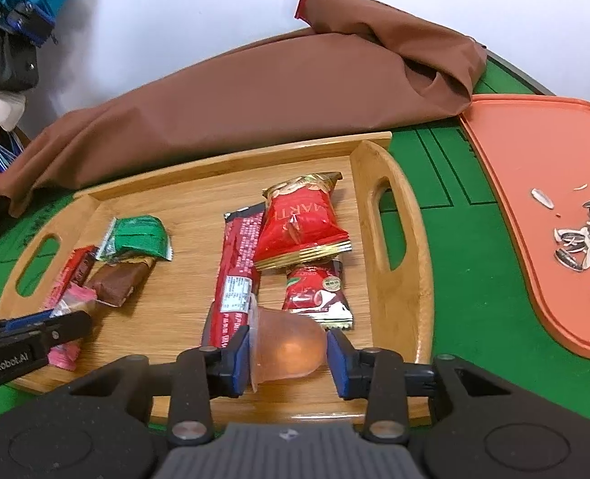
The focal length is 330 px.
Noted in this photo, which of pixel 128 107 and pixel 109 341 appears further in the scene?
pixel 128 107

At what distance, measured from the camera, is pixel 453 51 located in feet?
1.189

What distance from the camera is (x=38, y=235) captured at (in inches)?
11.32

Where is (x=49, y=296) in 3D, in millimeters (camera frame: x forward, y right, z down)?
(241, -219, 49)

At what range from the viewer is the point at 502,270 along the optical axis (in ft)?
0.659

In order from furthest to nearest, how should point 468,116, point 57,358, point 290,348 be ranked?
1. point 468,116
2. point 57,358
3. point 290,348

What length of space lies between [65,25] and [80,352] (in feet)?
3.401

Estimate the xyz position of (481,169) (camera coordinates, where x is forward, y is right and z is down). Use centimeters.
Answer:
(28.2, 17.8, -6.8)

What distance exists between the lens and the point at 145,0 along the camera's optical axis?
2.215 ft

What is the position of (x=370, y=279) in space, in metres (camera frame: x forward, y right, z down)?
(0.205, 0.047, 0.024)

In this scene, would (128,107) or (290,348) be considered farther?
(128,107)

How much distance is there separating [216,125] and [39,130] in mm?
1088

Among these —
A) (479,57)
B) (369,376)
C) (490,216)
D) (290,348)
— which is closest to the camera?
(369,376)

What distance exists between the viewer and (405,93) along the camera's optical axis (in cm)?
34.8

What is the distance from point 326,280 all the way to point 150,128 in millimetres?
321

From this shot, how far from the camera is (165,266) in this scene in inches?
10.10

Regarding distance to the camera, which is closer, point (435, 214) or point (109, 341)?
point (109, 341)

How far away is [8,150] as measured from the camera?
2.103 feet

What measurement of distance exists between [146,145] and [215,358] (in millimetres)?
368

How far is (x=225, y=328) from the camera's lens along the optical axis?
18.3 cm

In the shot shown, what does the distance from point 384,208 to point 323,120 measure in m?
0.149

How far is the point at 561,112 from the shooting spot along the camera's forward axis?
323 millimetres

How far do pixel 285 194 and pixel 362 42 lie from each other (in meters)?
0.353
